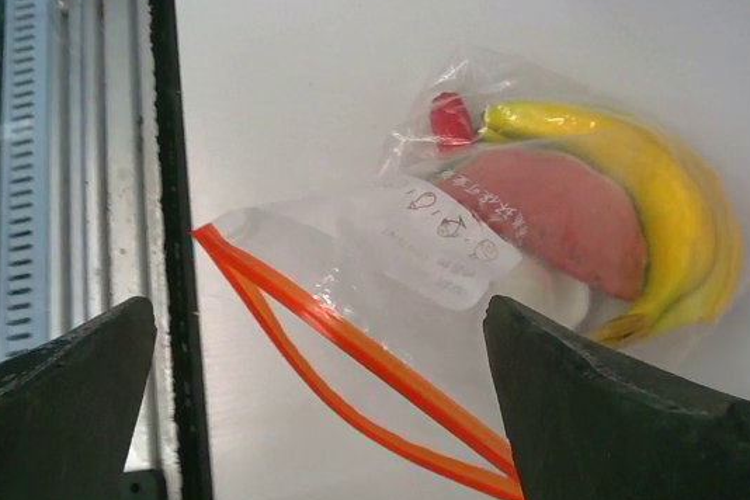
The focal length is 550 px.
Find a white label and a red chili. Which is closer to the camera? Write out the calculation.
White label: at (419, 233), depth ≈ 25.2 cm
Red chili: at (450, 117), depth ≈ 36.7 cm
Comparison: 25.2 < 36.7
Closer: white label
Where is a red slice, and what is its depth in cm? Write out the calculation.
Pixel: (540, 198)
Edge pixels: (473, 157), (646, 261)
Span in the image = sqrt((646 - 473)^2 + (261 - 157)^2) = 202 px
Physical span ≈ 11.3 cm
Distance = focal length * physical span / span in the image = 550 * 11.3 / 202 = 30.8 cm
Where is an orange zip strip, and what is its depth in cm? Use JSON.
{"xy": [246, 271], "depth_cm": 26.4}
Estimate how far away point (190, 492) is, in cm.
35.3
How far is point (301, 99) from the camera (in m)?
0.42
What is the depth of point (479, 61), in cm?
40.4
